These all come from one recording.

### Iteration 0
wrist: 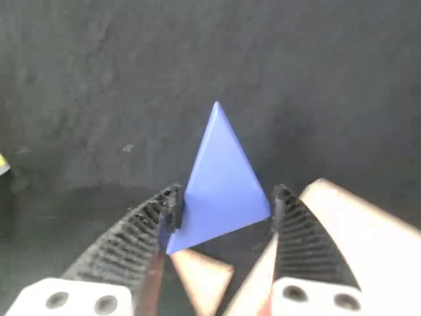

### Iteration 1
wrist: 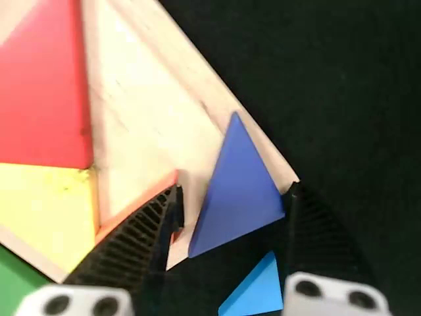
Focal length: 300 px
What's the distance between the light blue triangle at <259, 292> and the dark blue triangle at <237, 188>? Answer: Around 0.064 m, point to point.
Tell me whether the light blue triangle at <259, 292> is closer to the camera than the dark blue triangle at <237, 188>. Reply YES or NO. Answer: NO
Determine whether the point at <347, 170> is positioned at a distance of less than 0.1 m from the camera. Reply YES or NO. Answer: NO
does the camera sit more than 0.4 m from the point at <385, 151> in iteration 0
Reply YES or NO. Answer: NO
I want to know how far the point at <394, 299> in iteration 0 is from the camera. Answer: Looks like 0.173 m.
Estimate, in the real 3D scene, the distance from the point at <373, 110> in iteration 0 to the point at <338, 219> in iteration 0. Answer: It comes to 0.062 m.
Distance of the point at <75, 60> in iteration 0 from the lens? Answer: I'd say 0.172 m.
